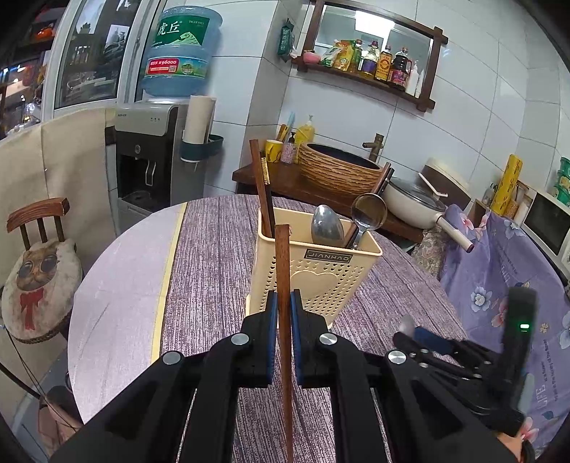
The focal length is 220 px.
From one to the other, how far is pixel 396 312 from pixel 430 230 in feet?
1.84

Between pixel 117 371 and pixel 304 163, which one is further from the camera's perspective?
pixel 304 163

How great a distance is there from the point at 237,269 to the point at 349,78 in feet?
3.63

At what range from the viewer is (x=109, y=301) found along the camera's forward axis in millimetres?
246

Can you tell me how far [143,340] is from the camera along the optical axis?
220 millimetres

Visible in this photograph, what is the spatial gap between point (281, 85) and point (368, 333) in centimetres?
112.8

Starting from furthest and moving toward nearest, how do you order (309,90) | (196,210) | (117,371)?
(309,90) → (196,210) → (117,371)

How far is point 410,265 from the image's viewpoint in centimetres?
53.3

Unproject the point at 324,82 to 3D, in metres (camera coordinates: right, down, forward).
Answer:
(0.210, -0.798, 0.974)

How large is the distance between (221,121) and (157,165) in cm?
32.8

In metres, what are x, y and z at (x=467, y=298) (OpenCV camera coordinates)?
(0.803, 0.285, 0.695)

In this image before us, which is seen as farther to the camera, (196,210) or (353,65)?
(353,65)

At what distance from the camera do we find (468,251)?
22.45 inches

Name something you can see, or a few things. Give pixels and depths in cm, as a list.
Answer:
- ladle [367, 214]: 26.5 cm
- cream utensil holder [312, 265]: 23.4 cm

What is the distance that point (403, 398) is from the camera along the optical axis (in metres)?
0.04

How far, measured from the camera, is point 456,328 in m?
0.35

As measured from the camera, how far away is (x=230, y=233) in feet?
1.54

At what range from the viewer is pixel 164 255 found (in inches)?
14.31
